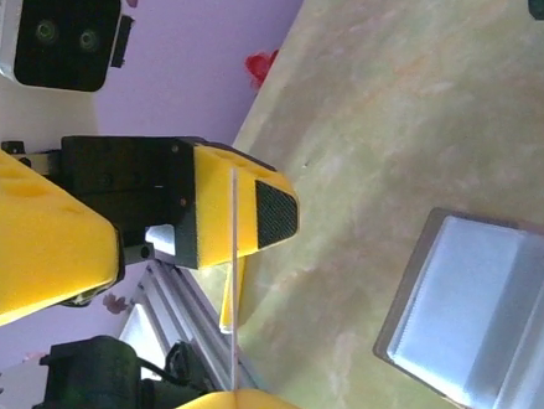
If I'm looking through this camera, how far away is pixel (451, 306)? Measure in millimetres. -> Approx. 280 millimetres.
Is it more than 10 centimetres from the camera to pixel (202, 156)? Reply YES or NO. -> YES.
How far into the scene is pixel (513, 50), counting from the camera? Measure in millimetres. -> Approx. 328 millimetres.
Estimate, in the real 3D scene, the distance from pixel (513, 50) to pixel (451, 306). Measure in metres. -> Approx. 0.173 metres.
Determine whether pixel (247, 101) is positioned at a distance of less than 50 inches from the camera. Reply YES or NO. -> YES.
